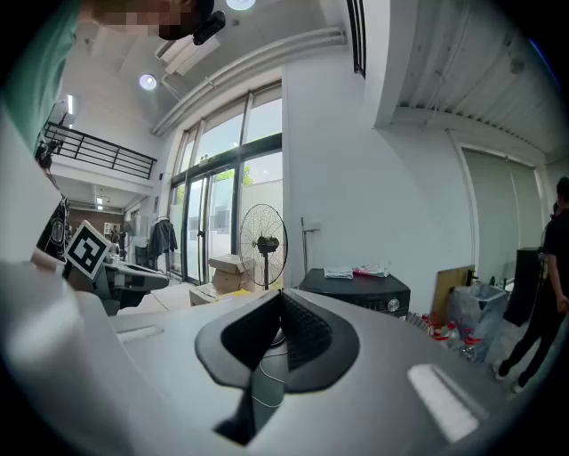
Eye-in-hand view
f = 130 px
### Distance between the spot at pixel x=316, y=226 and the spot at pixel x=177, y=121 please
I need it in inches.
Roughly 196.0in in a straight line.

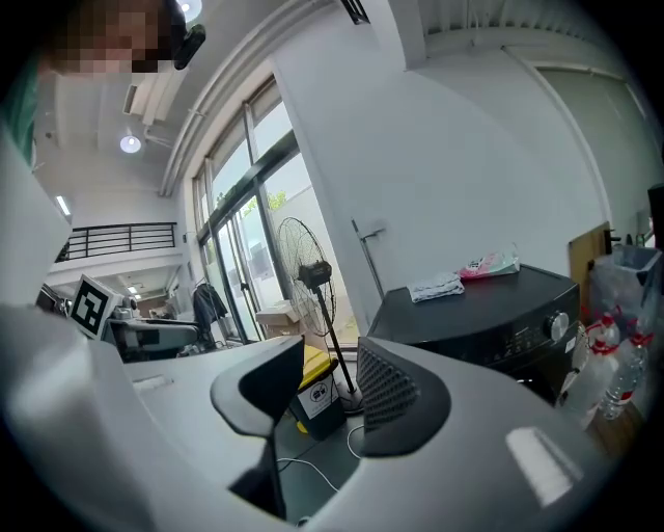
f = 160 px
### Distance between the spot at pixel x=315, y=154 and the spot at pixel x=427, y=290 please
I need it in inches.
Roughly 50.1in in a straight line.

